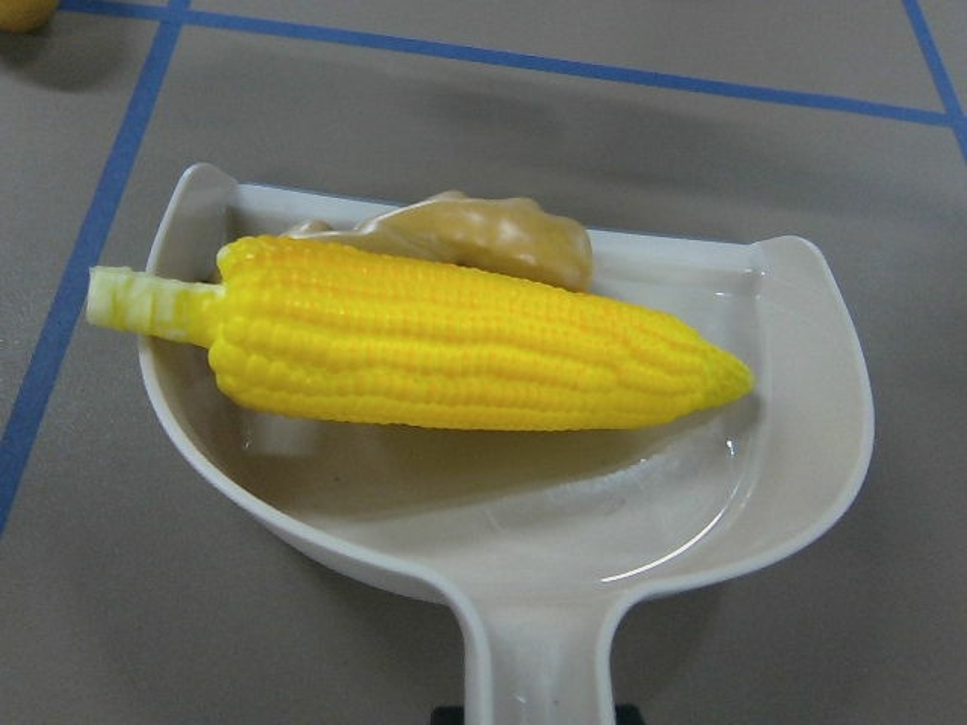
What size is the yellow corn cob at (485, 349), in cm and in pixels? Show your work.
Actual size ≈ 20.9 cm
Endpoints: (88, 303), (751, 381)
Size in the image = √((751 − 88)² + (381 − 303)²) = 668 px
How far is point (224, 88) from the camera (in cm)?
30.8
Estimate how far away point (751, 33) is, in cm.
37.4
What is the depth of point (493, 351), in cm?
19.7
